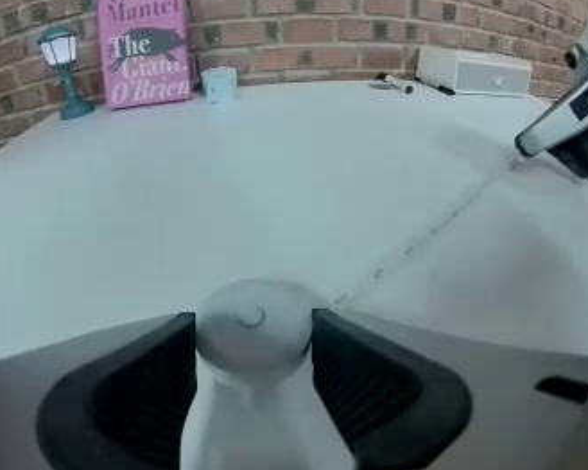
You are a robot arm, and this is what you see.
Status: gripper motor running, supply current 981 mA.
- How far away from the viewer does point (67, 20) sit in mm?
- 310 mm
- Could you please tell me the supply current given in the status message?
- The supply current is 981 mA.
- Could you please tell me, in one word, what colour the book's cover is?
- Pink
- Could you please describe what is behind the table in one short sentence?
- There is a brick wall behind the table.
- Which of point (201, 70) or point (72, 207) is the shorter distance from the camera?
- point (72, 207)
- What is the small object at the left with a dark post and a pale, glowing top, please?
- A miniature street lamp
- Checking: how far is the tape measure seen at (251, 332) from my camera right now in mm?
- 106 mm
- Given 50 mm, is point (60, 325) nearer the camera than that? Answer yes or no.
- no
